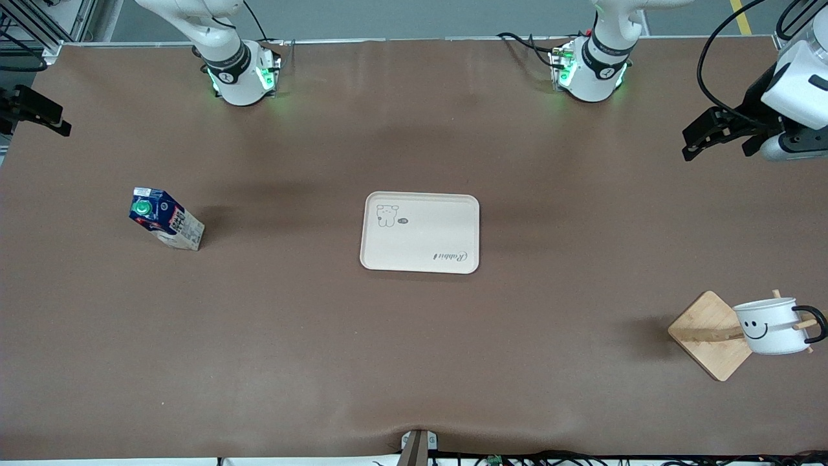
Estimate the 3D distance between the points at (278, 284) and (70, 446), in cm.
56.9
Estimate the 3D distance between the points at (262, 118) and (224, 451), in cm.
88.8
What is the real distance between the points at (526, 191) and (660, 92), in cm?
54.0
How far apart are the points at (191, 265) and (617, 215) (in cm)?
113.4
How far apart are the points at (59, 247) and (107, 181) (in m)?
0.211
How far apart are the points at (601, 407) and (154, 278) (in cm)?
114.3
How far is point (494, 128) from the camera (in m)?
1.240
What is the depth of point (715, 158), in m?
1.196
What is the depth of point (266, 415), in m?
0.980
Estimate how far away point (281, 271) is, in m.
1.103
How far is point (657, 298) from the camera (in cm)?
106.0
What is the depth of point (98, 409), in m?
0.993
